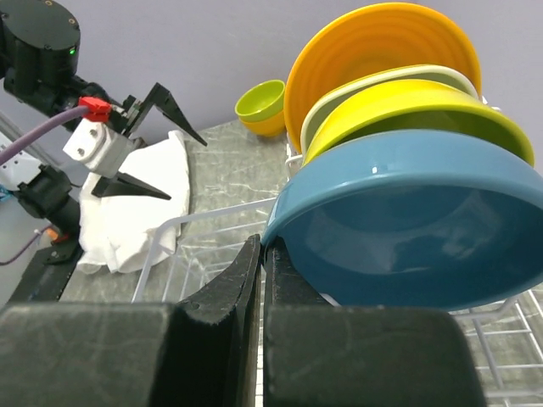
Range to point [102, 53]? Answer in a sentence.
Point [102, 53] sits about 742mm away.
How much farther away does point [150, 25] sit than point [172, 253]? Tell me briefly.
Roughly 142mm farther from the camera.
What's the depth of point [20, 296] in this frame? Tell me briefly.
Roughly 611mm from the viewpoint.
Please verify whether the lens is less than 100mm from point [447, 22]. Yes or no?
no
